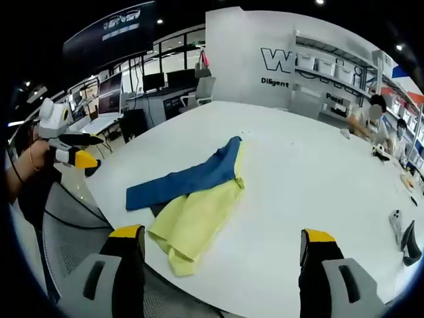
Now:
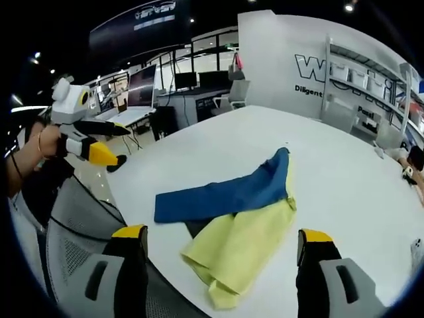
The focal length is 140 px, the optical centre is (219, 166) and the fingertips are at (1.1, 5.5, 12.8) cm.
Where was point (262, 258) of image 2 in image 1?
[211, 229]
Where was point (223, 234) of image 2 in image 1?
[178, 212]
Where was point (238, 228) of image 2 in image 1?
[189, 206]
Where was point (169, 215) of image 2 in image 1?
[138, 203]
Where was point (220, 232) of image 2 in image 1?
[175, 210]
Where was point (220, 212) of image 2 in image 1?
[177, 195]
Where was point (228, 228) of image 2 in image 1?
[182, 207]
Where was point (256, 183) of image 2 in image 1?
[207, 169]
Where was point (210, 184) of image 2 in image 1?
[170, 174]
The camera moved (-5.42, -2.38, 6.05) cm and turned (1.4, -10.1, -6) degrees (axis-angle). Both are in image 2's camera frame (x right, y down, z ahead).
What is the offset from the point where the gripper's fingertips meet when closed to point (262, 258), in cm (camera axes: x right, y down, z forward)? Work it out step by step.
In image 1: (211, 229)
Lens distortion: too large to triangulate
Depth by eye ≈ 18.9 cm
Right of the camera ≈ 7.1 cm
Down from the camera ≈ 15.4 cm
Offset = (right, down, depth) − fingertips = (7.1, 15.4, 18.9) − (1.1, 5.5, 12.8) = (6.0, 9.9, 6.1) cm
Would the fingertips close on that exact spot? no
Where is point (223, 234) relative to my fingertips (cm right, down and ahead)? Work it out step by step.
In image 1: (178, 212)
Lens distortion: too large to triangulate
Depth by eye ≈ 23.4 cm
Right of the camera ≈ 0.7 cm
Down from the camera ≈ 12.6 cm
Offset = (right, down, depth) − fingertips = (0.7, 12.6, 23.4) − (1.1, 5.5, 12.8) = (-0.4, 7.1, 10.6) cm
Would the fingertips close on that exact spot? no
